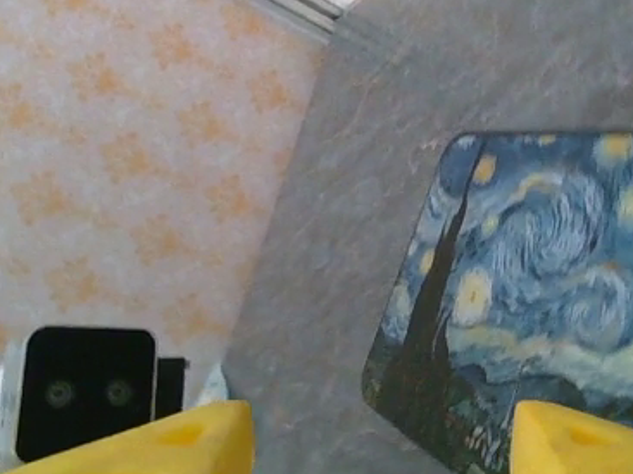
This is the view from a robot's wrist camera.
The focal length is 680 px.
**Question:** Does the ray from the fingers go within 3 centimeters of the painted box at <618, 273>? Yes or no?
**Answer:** No.

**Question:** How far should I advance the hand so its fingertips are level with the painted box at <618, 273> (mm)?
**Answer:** 100

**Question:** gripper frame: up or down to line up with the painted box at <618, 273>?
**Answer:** down

